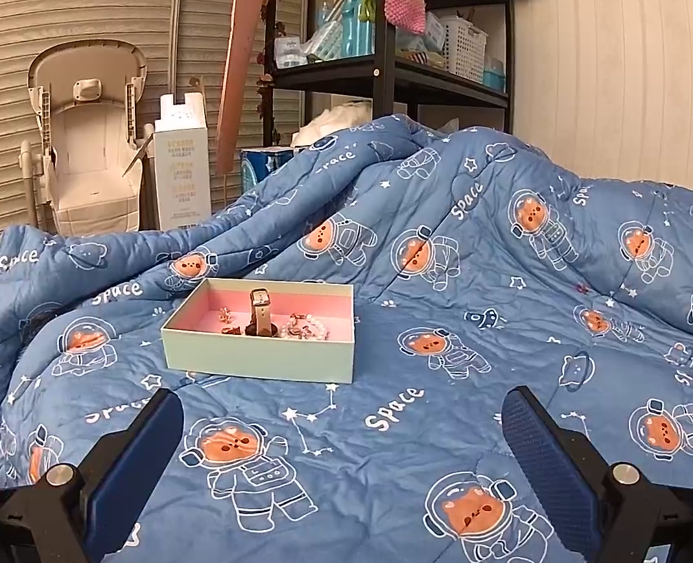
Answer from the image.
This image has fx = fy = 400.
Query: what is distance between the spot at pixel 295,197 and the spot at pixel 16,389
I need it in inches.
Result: Estimated: 19.2in.
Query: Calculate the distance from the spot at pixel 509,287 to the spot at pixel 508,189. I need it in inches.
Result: It's about 6.1in.
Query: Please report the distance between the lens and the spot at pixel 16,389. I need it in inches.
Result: Estimated at 13.0in.
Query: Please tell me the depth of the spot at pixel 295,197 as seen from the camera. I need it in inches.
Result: Close to 24.2in.
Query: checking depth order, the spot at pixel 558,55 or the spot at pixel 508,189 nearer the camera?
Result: Should be the spot at pixel 508,189.
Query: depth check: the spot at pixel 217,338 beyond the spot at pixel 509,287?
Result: no
